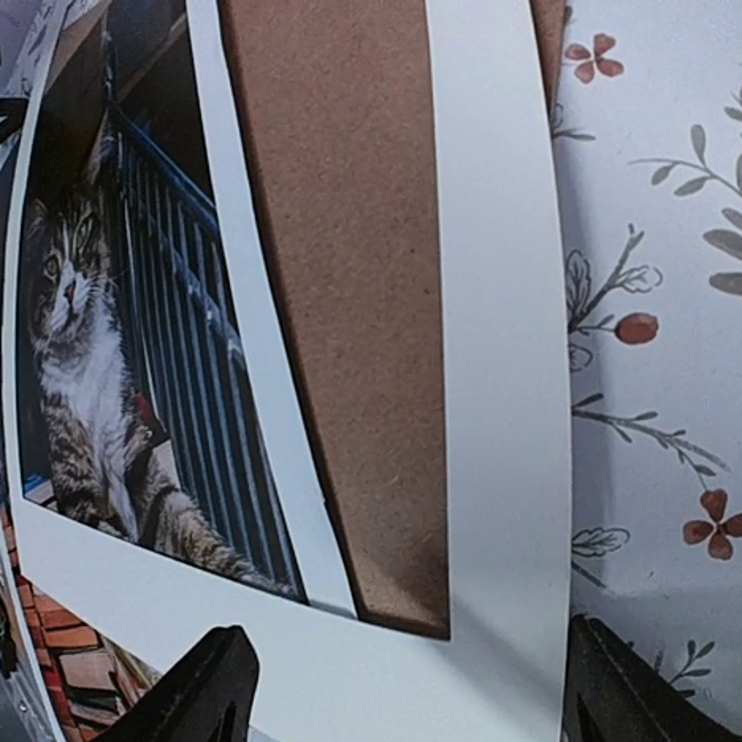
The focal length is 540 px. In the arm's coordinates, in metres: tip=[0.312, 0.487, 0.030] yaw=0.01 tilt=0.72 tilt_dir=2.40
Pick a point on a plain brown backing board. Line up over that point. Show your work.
Plain brown backing board: at (328, 75)
Going straight down, the gripper lands at: (447, 622)
Gap right in the image ≈ -0.028 m
Gap up in the image ≈ 0.131 m
Image right, in the arm's axes = (cos(yaw), sin(yaw)) = (cos(0.01), sin(0.01)) = (1.000, 0.010)
Image up, in the arm's axes = (-sin(yaw), cos(yaw)) = (-0.010, 1.000)
Move = gap right × image right + gap up × image up = -0.028 × (1.000, 0.010) + 0.131 × (-0.010, 1.000) = (-0.029, 0.131) m
Goal = tip + move = (0.312, 0.487) + (-0.029, 0.131) = (0.283, 0.618) m
Distance to move = √((-0.029)² + 0.131²) = 0.134 m
Lined up before moving (within 0.02 m)? 0.134 ≥ 0.02, so no
